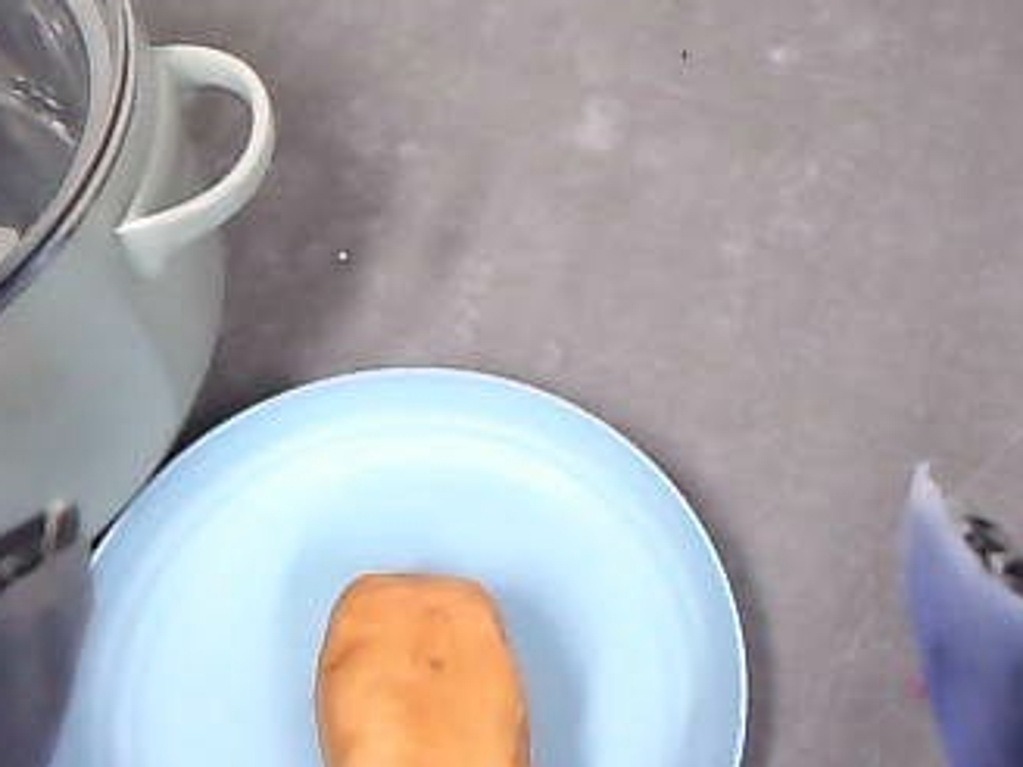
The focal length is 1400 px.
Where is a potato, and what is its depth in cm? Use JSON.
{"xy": [422, 712], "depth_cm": 36.1}
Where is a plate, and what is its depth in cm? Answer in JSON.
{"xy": [407, 469], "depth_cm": 46.1}
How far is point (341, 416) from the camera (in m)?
0.462
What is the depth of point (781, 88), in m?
0.567
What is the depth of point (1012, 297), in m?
0.502
